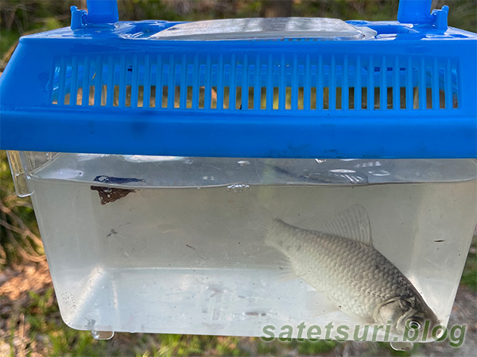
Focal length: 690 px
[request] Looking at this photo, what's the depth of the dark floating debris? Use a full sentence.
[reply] The dark floating debris has a depth from the camera of 28.5 cm.
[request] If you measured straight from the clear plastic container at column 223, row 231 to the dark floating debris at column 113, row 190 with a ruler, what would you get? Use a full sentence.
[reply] The segment joining the clear plastic container at column 223, row 231 and the dark floating debris at column 113, row 190 has a length of 4.9 cm.
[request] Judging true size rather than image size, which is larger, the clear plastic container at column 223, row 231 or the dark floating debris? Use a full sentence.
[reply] Between the dark floating debris and the clear plastic container at column 223, row 231, the bigger item is the clear plastic container.
